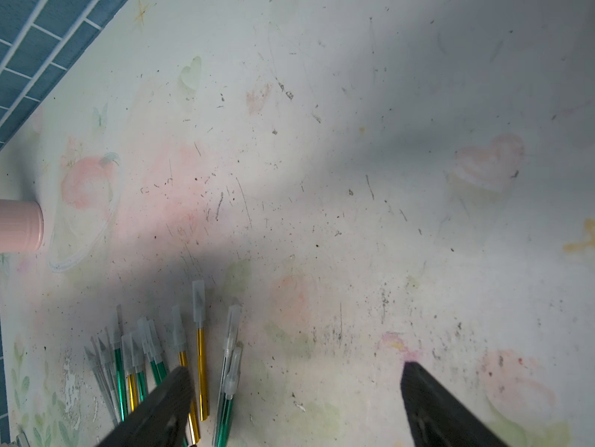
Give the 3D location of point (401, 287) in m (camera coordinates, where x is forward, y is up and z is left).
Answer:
(0.189, -0.045, -0.077)

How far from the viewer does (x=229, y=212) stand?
26.1cm

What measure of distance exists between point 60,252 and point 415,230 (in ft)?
1.837

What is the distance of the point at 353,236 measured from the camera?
0.673ft

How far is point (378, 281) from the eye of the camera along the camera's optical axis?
0.196 meters

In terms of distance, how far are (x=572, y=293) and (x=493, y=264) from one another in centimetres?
3.9

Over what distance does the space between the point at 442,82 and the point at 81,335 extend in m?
0.562

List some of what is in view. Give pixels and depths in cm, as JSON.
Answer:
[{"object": "carving knives", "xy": [139, 361], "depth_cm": 31.6}]

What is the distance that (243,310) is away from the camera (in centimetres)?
25.1

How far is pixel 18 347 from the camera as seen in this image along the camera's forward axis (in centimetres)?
51.0

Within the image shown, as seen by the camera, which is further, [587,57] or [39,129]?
[39,129]

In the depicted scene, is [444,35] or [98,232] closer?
[444,35]

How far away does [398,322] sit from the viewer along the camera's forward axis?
189mm

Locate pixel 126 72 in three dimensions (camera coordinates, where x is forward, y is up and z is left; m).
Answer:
(0.345, 0.194, 0.237)

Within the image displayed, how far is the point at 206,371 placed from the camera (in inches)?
10.68

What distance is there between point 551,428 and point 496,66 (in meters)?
0.210

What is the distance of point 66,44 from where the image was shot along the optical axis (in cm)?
41.3

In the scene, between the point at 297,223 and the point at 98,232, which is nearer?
the point at 297,223
